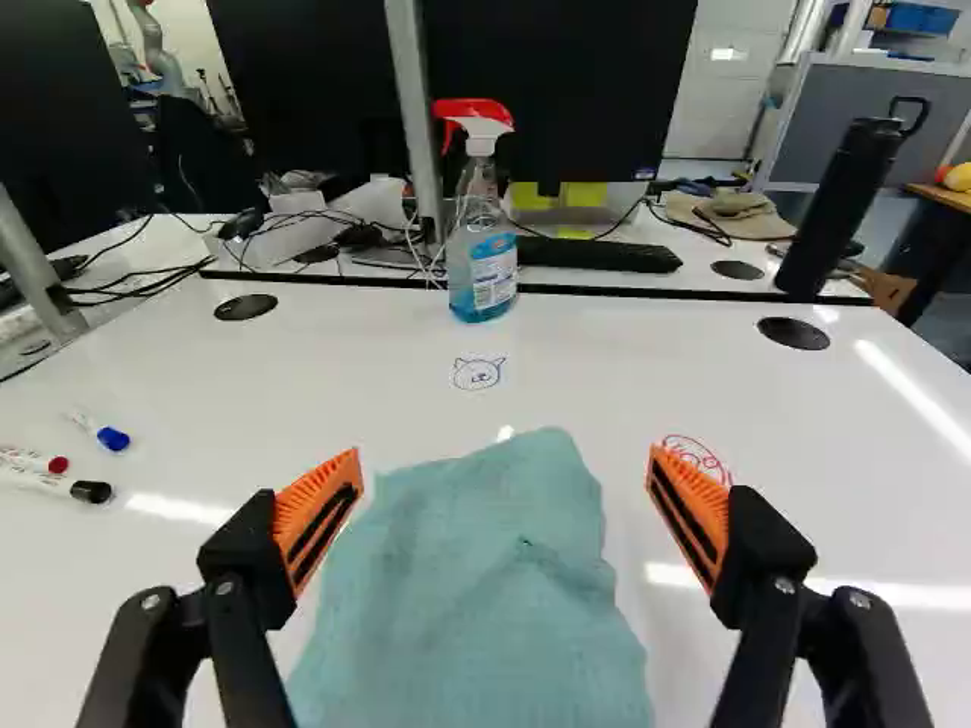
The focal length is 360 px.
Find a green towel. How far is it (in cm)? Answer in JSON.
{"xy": [466, 615], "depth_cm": 21.9}
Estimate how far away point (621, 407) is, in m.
0.396
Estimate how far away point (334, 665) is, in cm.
19.9
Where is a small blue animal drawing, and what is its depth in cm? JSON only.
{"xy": [474, 375], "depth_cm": 43.9}
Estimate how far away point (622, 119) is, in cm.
57.8
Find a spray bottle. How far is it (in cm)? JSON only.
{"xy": [480, 246], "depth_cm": 47.8}
